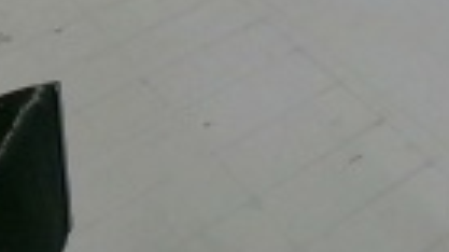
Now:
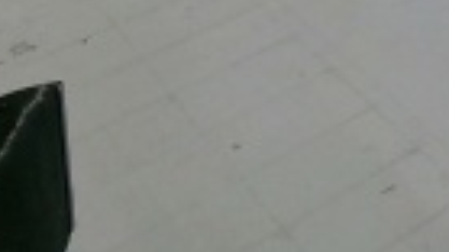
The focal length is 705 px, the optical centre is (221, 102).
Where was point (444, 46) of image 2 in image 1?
[407, 24]
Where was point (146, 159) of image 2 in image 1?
[121, 140]
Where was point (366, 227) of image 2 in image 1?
[334, 195]
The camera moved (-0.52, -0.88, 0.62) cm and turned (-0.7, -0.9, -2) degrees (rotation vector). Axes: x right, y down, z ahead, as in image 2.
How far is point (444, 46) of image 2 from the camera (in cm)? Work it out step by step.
In image 1: (407, 24)
Lens distortion: small
Corrected for the turn = (407, 24) rotated by (0.7, 0.9, 2) degrees = (422, 22)
Shift in y = 22 - 46 = -24 px
Pixels from centre = 22 - 102 = -80 px
Depth = (focal length × move down - pixels from centre × move ahead) / shift = (705 × (-0.88) - (-80) × 0.62) / (-24) = (-620.4 - (-49.6)) / (-24) = -570.8 / (-24) = 23.8 cm
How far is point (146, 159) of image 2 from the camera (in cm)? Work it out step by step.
In image 1: (121, 140)
Lens distortion: small
Corrected for the turn = (121, 140) rotated by (0.7, 0.9, 2) degrees = (131, 128)
Shift in y = 128 - 159 = -31 px
Pixels from centre = 128 - 102 = 26 px
Depth = (focal length × move down - pixels from centre × move ahead) / shift = (705 × (-0.88) - 26 × 0.62) / (-31) = (-620.4 - 16.12) / (-31) = -636.52 / (-31) = 20.5 cm
